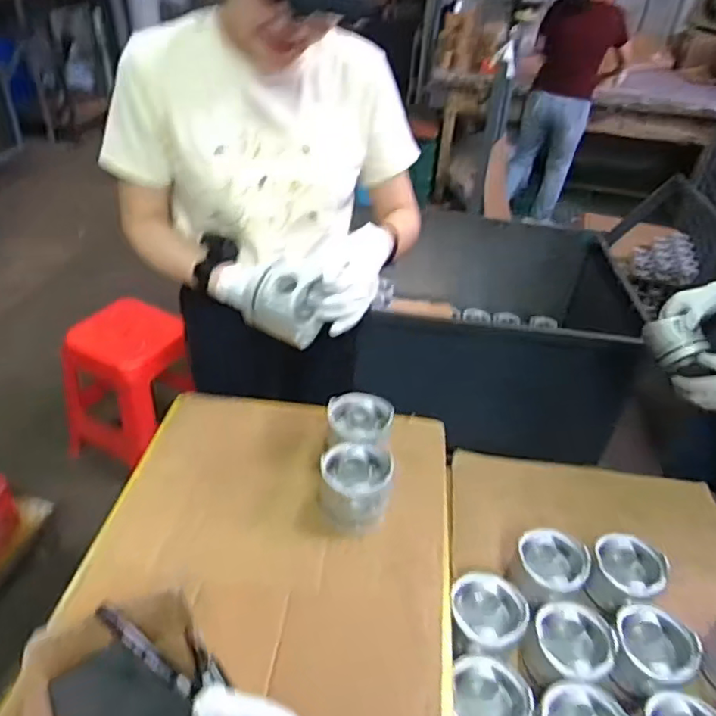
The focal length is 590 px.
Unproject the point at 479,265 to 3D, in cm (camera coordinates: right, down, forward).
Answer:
(44.1, -33.7, 213.6)

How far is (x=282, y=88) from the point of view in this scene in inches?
33.85

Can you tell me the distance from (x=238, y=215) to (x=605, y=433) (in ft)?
4.054

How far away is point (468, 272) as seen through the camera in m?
2.162

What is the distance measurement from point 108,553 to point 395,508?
1.333 feet

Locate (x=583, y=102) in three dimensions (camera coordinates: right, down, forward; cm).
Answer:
(99.6, -112.6, 259.1)

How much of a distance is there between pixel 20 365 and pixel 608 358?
235.5 centimetres

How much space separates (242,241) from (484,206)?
5.980 ft

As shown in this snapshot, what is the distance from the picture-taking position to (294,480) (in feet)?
3.031

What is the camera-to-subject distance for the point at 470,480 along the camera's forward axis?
105.5cm

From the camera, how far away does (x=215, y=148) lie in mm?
859

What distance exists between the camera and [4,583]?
1431 mm

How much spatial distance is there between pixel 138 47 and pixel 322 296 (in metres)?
0.430

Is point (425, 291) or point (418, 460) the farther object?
point (425, 291)

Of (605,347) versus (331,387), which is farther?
(605,347)

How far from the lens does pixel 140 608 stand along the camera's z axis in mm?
644

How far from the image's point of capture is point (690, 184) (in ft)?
7.648

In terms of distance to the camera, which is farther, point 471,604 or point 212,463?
point 212,463

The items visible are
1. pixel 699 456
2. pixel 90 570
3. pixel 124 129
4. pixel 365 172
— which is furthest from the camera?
pixel 699 456

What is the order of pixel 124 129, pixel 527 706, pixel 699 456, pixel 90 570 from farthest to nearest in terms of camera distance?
pixel 699 456
pixel 124 129
pixel 90 570
pixel 527 706

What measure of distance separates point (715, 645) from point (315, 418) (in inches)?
25.87

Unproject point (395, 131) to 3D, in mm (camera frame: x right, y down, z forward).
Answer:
(61, -368, 955)

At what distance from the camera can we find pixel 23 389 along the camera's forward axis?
2.517m
